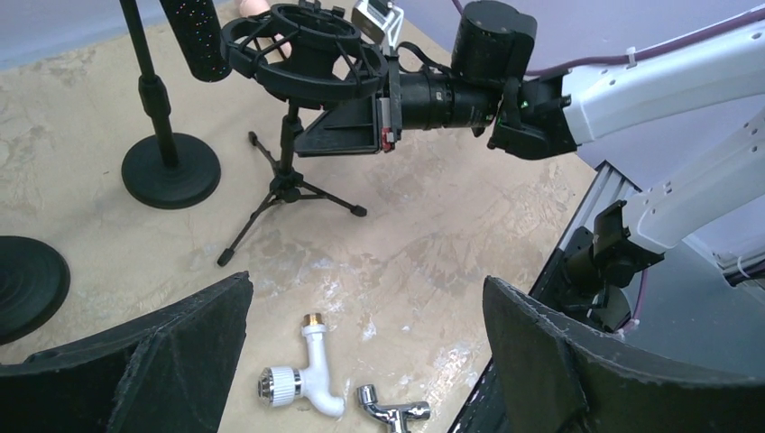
The left/right displacement of the microphone at (x=203, y=26) relative to the tool tip is 5.7 in left.
The forward distance from the fingertips along the gripper's axis to the microphone at (x=203, y=26) is 10.0 in.
